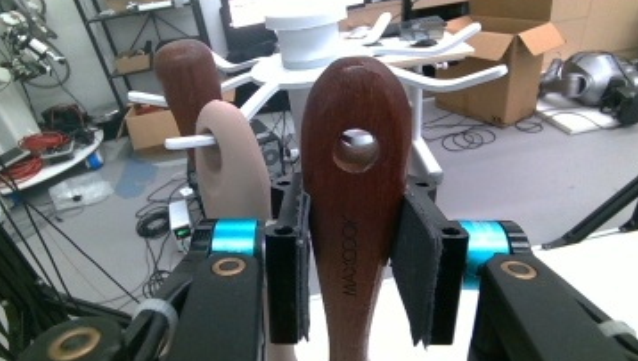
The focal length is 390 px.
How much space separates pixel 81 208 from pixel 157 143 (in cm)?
58.4

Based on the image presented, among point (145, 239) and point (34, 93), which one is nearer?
point (145, 239)

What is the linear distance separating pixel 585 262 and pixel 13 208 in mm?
2681

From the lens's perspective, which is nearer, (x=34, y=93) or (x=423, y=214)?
(x=423, y=214)

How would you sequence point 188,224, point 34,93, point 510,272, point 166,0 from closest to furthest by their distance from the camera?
1. point 510,272
2. point 188,224
3. point 166,0
4. point 34,93

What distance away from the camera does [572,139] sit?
6.758 feet

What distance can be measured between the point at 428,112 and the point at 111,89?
86.78 inches

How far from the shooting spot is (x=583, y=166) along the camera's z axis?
6.076 feet

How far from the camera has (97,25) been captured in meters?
2.647

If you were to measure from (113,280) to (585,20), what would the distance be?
10.641 feet

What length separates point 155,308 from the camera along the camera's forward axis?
65mm

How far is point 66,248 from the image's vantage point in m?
1.824

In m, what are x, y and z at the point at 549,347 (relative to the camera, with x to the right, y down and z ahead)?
(0.031, 0.023, 0.052)

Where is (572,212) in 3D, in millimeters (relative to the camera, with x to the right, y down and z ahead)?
(1045, 133, 1597)

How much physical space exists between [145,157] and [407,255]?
8.965 ft

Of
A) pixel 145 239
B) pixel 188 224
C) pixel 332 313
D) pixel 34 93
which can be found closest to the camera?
pixel 332 313

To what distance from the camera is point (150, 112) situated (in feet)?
7.894

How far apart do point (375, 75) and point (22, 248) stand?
232.5cm

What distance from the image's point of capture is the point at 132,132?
2.374 metres

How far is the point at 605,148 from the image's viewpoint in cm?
195.9

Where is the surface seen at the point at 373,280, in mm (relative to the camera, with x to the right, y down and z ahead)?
(14, 26, 100)

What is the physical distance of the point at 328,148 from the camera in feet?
0.288
